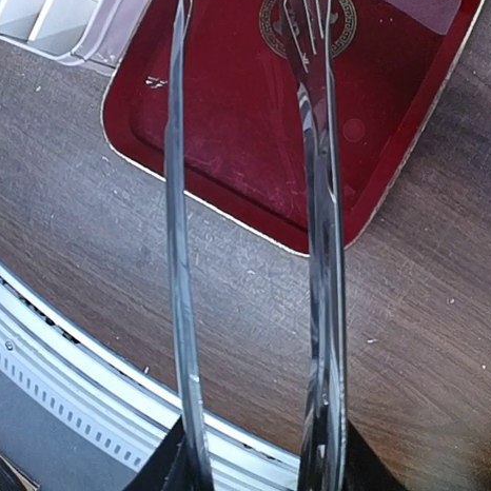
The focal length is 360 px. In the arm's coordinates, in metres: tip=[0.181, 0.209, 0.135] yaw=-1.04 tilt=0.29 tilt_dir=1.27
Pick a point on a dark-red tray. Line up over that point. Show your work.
Dark-red tray: at (400, 35)
Spot straight below the gripper: (303, 285)
Error right in the image ~ 0.058 m
Error up in the image ~ 0.147 m
Image right, in the arm's axes = (cos(yaw), sin(yaw)) = (cos(-1.04), sin(-1.04)) = (0.506, -0.862)
Image up, in the arm's axes = (-sin(yaw), cos(yaw)) = (0.862, 0.506)
Move = error right * image right + error up * image up = 0.058 * (0.506, -0.862) + 0.147 * (0.862, 0.506) = (0.156, 0.024) m
Target = tip + move = (0.181, 0.209) + (0.156, 0.024) = (0.337, 0.233) m
Length of the move = sqrt(0.156**2 + 0.024**2) = 0.158 m
Lined up already (within 0.02 m)? 0.158 >= 0.02, so no
